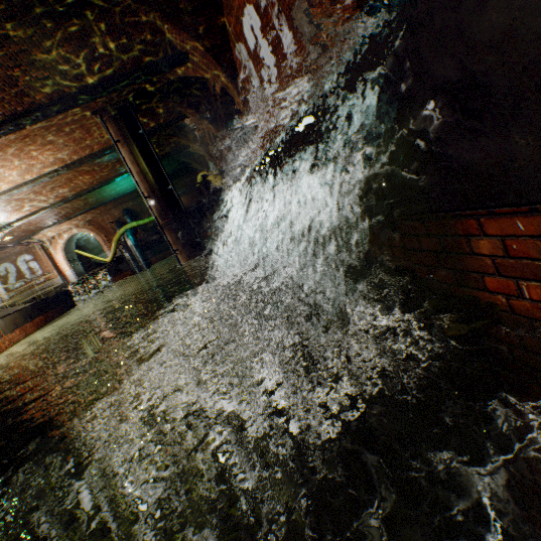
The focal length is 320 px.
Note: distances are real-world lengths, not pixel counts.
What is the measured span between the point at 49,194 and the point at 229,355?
501 inches

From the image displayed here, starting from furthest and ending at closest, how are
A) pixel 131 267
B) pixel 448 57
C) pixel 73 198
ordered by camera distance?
1. pixel 131 267
2. pixel 73 198
3. pixel 448 57

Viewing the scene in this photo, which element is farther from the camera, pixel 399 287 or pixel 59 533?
pixel 59 533

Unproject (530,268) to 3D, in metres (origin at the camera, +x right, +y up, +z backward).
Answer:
(1.03, 0.01, -1.30)

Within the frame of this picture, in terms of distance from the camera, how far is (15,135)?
9.46 meters

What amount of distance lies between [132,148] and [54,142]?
2.90 m

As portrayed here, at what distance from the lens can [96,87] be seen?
27.9 feet

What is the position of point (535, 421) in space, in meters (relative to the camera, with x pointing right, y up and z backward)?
(1.37, -0.78, -1.73)

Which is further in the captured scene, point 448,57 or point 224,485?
point 224,485

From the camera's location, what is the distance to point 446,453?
3.60 meters

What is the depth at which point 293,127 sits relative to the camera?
7.76m

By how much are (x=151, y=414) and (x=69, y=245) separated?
2451cm

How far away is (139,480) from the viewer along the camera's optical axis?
28.0 feet

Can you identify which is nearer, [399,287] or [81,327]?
[399,287]

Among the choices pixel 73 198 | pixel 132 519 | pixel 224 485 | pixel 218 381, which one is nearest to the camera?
pixel 224 485

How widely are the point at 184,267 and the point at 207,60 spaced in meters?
7.01

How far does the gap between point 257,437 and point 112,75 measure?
10.00 meters

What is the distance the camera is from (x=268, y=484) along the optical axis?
6.20 meters

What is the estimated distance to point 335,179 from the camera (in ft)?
10.2

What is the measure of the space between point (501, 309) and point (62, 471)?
41.9 ft

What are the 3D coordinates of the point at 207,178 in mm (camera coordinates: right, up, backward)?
(-3480, 5050, -17409)

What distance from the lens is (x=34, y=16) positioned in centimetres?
599

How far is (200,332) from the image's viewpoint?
57.6ft
